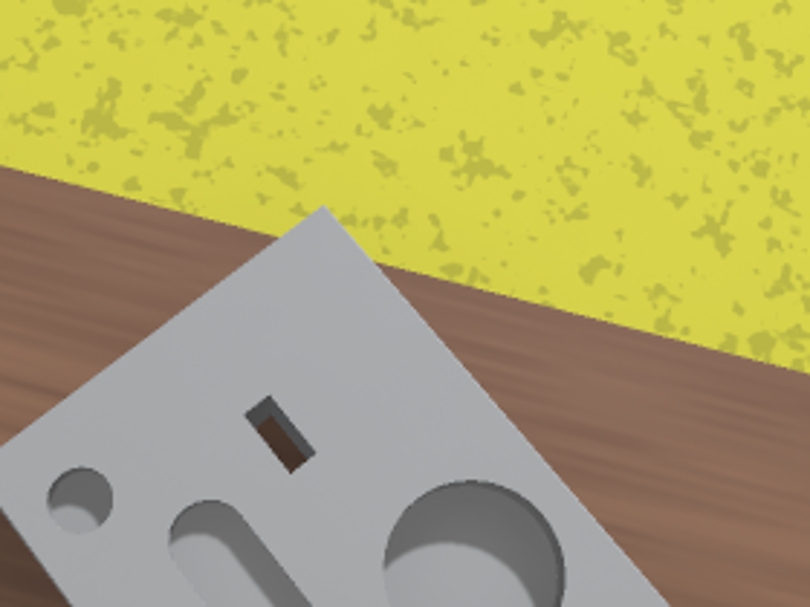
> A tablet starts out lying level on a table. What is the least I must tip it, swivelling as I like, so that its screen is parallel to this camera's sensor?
around 17°
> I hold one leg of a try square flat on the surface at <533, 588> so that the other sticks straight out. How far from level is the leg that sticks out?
around 90°
